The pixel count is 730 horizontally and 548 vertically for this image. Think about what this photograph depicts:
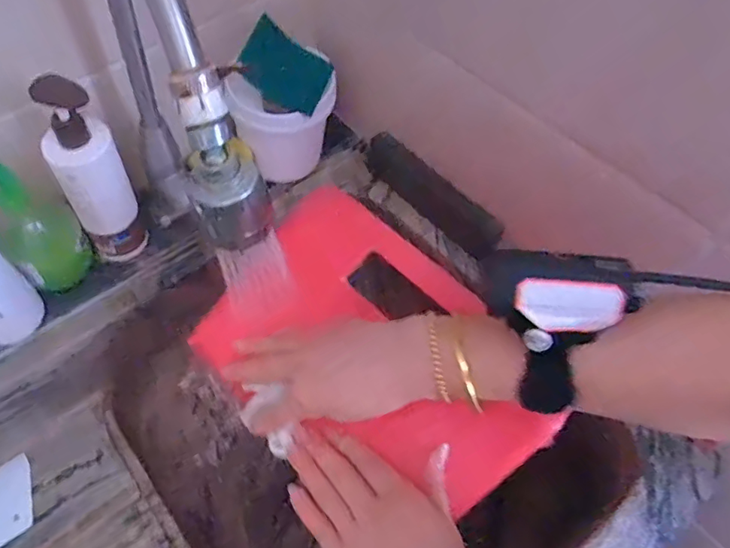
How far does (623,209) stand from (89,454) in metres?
0.615

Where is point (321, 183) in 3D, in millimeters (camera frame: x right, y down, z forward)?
(-65, -126, 738)

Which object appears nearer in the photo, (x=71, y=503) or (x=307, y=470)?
(x=307, y=470)

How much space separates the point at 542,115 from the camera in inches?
21.09

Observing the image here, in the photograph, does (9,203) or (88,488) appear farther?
(88,488)

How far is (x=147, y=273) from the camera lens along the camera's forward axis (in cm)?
61.0

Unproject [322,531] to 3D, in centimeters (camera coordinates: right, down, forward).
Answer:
(-3.1, 17.6, 35.3)

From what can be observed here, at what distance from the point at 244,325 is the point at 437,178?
0.361 meters

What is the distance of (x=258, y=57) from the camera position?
1.878ft

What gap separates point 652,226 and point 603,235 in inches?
2.18

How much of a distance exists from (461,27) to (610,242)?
0.264m

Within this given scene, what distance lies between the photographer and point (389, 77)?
0.656m

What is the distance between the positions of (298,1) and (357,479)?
0.564m

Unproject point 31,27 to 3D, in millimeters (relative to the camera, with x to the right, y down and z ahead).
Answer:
(-400, -296, 586)

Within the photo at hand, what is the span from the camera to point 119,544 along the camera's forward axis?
0.511 metres

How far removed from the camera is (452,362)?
31.8 centimetres

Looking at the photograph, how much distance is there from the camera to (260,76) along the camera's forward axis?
1.895 ft

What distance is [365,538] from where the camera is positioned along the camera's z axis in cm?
34.1

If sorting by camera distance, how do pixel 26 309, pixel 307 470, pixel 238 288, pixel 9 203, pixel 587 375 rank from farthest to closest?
pixel 26 309 > pixel 9 203 > pixel 238 288 > pixel 307 470 > pixel 587 375

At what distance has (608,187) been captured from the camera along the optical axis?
515 millimetres

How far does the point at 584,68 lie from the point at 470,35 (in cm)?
12.3

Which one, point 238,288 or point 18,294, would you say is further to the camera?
point 18,294

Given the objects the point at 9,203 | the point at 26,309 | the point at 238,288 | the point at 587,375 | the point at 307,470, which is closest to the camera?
the point at 587,375
